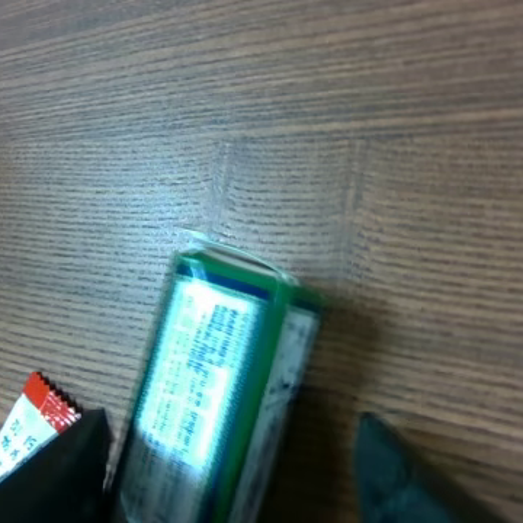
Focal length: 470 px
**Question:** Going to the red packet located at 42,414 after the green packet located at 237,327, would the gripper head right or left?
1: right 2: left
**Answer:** 2

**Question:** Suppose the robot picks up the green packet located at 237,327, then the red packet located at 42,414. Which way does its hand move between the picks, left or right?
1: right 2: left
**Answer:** 2

